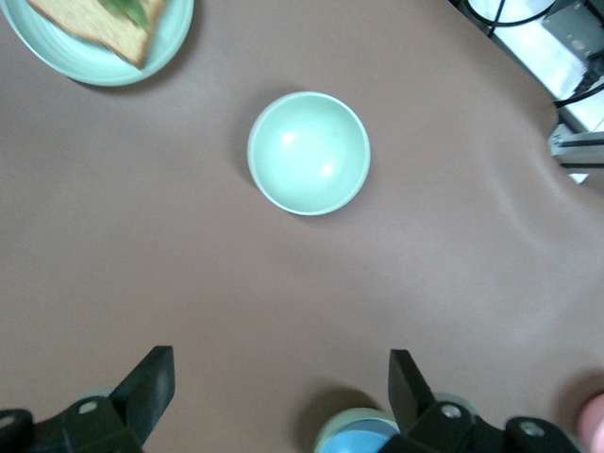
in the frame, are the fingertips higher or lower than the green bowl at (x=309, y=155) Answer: lower
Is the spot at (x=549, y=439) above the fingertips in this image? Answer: no
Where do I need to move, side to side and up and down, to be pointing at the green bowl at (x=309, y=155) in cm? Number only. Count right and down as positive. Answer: (+1.5, -13.0)
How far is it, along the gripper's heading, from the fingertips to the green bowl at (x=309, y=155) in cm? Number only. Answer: 30.1
